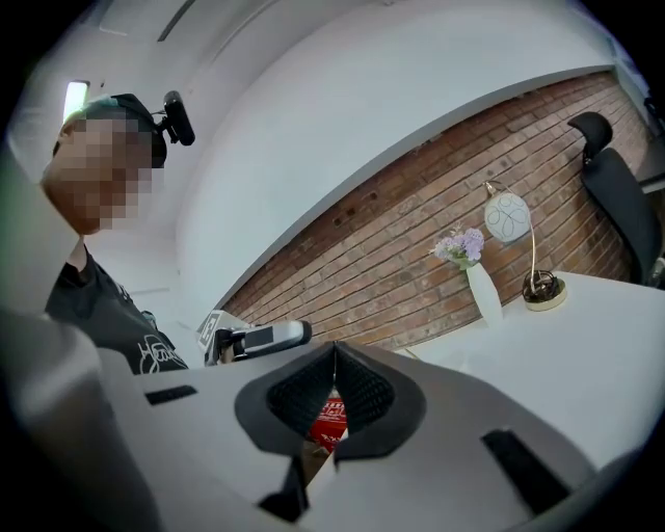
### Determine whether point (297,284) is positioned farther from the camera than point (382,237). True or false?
True

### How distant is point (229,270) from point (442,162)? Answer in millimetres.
Around 1338 mm

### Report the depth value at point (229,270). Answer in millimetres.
Around 976 mm

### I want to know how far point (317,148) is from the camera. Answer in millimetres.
Around 585 mm

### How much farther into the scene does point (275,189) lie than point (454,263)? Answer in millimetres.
Around 211 mm

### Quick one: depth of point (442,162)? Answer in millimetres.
Around 486 mm

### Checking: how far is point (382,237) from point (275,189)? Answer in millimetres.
Around 561 mm

